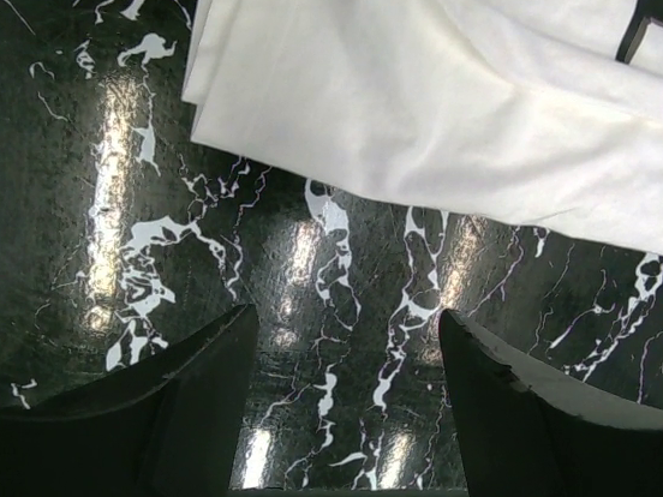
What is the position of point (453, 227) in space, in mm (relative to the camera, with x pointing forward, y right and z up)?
(249, 66, 11)

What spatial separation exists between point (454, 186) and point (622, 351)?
187 millimetres

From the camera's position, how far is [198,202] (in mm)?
218

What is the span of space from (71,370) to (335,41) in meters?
0.198

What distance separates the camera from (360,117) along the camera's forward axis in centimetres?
21.2

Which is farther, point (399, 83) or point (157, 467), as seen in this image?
point (399, 83)

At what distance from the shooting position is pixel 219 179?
0.709 ft

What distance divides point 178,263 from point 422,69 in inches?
5.67

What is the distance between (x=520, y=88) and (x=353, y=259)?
11.7cm

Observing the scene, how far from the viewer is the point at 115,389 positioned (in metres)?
0.082

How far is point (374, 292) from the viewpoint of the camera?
0.252m

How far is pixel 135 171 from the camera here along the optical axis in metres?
0.208

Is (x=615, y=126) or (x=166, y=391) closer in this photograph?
(x=166, y=391)

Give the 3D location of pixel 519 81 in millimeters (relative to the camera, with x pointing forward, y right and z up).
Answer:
(220, 90, 80)

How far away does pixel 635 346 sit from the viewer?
309mm

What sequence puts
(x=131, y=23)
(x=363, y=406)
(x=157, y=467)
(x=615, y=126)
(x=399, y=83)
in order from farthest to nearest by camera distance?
(x=363, y=406), (x=615, y=126), (x=399, y=83), (x=131, y=23), (x=157, y=467)

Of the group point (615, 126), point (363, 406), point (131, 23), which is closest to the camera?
point (131, 23)

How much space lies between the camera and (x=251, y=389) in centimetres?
25.6

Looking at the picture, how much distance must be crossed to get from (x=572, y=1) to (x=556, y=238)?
0.402 ft

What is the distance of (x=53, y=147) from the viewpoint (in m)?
0.198

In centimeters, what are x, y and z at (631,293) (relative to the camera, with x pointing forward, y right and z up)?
(29.2, 19.5, -2.9)

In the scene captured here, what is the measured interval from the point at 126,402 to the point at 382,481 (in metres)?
0.269

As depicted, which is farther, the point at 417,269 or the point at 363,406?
the point at 363,406
